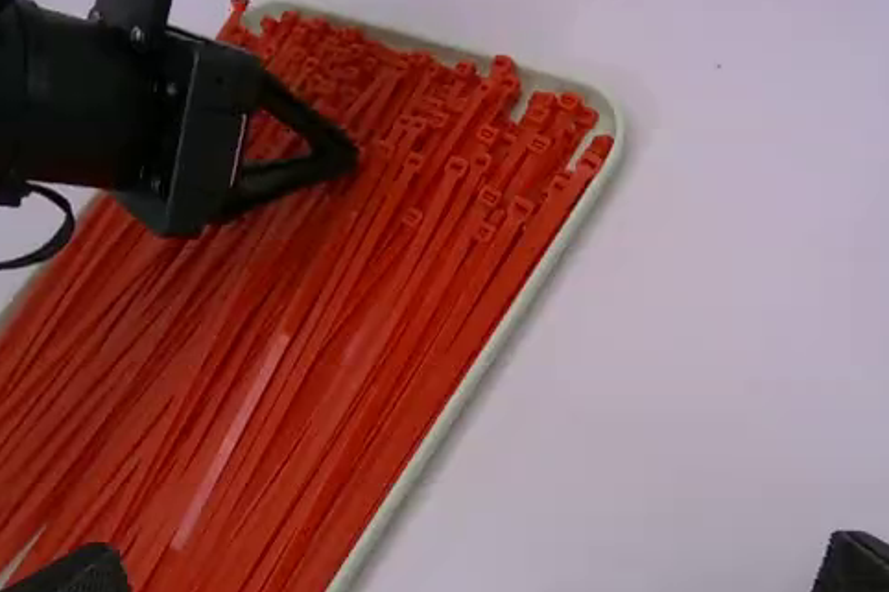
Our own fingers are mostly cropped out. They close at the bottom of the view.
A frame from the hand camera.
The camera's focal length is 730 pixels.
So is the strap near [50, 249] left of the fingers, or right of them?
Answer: left
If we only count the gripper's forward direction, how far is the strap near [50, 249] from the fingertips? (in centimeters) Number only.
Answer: 30.2
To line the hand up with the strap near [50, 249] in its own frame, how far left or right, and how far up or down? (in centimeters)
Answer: left: 23.3, down: 6.8
